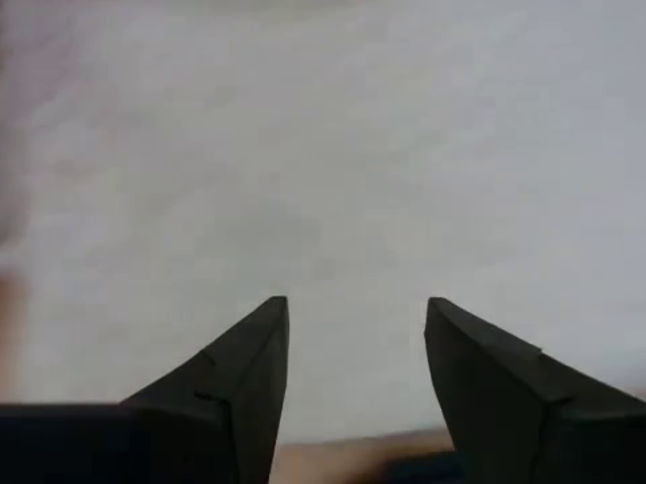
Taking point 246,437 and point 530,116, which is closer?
point 246,437

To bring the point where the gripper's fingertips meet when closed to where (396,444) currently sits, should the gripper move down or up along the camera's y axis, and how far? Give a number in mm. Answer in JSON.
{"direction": "down", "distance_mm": 77}

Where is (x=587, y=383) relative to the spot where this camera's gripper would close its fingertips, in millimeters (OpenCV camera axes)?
(29, 1, -45)

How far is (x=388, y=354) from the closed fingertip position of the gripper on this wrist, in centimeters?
11.4

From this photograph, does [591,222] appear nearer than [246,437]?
No

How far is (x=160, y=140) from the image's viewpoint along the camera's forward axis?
0.790ft

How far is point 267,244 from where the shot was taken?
228 millimetres

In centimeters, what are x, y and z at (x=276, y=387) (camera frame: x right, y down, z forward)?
(-0.9, 3.0, 8.8)

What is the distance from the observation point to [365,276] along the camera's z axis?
0.222 meters

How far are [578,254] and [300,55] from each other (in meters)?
0.181

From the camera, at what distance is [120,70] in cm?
24.9

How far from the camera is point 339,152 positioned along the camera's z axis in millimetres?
234

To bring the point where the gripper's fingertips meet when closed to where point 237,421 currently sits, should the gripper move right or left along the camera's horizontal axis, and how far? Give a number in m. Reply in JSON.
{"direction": "left", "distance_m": 0.023}

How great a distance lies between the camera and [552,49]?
236 millimetres

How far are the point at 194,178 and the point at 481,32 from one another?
177mm

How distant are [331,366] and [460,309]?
12.9cm

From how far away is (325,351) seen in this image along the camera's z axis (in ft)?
0.712

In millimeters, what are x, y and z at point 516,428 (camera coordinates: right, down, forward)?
(30, 29, 67)

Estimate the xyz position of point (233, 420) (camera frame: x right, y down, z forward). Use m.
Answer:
(-0.012, 0.025, 0.060)

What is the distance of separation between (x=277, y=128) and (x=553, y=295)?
0.167 metres

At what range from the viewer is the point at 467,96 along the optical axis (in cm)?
23.5

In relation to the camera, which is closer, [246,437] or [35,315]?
[246,437]

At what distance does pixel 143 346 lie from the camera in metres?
0.223

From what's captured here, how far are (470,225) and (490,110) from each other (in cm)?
6.4

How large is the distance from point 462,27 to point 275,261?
0.166 metres
